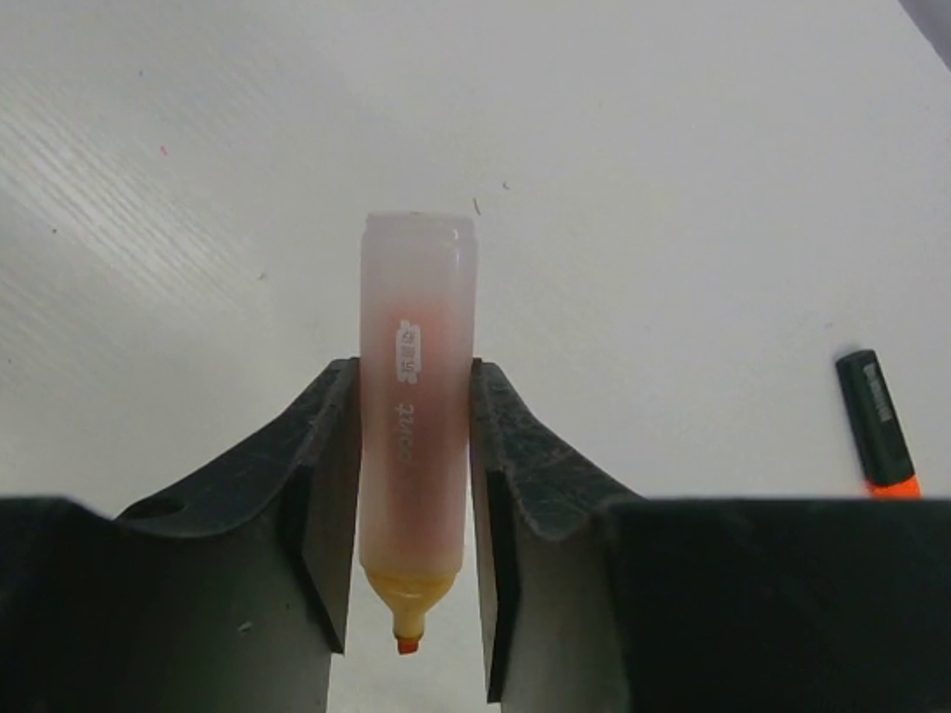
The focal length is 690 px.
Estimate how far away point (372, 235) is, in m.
0.138
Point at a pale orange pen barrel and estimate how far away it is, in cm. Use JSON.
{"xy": [414, 267], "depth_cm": 13.5}
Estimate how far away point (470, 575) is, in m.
0.299
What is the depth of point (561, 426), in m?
0.318
